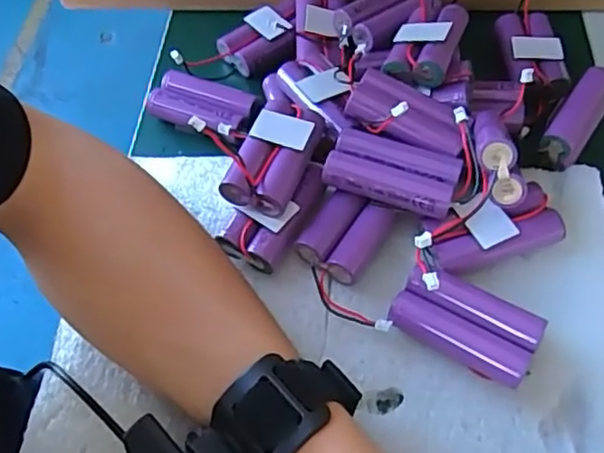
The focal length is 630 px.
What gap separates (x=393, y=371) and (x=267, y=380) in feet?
0.28

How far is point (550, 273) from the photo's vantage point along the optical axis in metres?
0.33

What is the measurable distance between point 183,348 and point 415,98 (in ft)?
0.61

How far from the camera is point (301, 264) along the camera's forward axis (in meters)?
0.33

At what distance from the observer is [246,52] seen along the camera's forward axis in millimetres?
423

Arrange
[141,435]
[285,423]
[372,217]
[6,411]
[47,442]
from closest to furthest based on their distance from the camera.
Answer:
[285,423], [141,435], [47,442], [372,217], [6,411]

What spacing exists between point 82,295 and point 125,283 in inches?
1.08

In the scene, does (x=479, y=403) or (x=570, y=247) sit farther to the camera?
(x=570, y=247)

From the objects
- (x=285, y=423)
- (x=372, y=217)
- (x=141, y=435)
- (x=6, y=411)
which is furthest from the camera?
(x=6, y=411)

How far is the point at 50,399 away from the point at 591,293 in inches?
10.62

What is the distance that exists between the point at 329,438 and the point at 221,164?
19.1cm

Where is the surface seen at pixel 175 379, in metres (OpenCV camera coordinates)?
(-0.053, 0.064, 0.265)

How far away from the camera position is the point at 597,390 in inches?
11.48

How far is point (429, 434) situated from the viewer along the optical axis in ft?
0.95

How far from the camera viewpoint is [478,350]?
0.949ft

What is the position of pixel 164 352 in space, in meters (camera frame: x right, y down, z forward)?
(-0.058, 0.053, 0.265)

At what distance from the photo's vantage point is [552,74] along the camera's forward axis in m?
0.40

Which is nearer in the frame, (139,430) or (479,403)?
(139,430)

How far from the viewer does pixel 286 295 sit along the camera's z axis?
32.3cm

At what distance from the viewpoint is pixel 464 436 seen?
28.8 cm

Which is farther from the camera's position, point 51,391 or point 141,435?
point 51,391

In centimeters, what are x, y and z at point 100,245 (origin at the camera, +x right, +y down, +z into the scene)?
(-8.7, 0.8, 27.2)

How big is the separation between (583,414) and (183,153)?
0.845 feet
